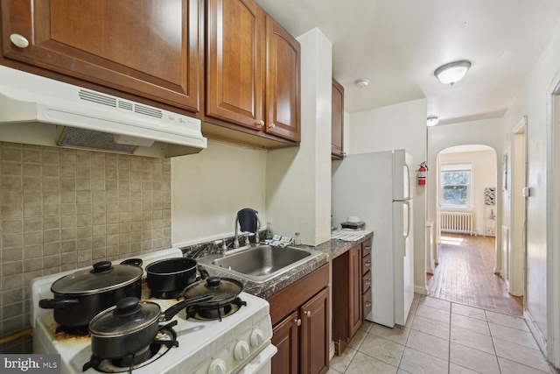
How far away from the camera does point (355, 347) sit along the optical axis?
193cm

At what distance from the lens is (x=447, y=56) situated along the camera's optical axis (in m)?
2.02

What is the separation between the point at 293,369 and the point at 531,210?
2592 mm

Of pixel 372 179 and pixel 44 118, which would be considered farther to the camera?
pixel 372 179

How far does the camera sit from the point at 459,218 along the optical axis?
6.64 metres

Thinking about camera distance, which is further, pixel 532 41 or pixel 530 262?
pixel 530 262

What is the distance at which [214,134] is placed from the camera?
1.50 m

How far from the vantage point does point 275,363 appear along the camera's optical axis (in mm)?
1064

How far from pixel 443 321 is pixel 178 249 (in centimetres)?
266

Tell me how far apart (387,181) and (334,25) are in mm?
1390

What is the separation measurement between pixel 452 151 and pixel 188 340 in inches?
319

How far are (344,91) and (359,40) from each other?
0.89m

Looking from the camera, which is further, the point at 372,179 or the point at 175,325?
the point at 372,179

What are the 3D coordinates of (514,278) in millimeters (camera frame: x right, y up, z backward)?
(2955, -1160, -2854)

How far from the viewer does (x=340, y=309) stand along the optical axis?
6.15 feet

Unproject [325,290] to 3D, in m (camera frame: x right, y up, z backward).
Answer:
(0.30, -0.68, -1.50)

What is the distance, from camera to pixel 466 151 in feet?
21.3

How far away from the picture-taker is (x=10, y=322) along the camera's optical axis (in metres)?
0.82

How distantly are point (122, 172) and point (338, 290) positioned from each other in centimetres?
175

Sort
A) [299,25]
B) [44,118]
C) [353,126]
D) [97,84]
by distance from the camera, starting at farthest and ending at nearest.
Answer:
[353,126] > [299,25] > [97,84] > [44,118]

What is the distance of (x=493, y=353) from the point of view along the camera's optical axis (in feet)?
6.03

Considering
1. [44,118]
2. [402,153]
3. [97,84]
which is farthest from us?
[402,153]

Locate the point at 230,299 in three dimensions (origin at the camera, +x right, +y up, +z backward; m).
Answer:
(-0.17, -0.39, -0.78)
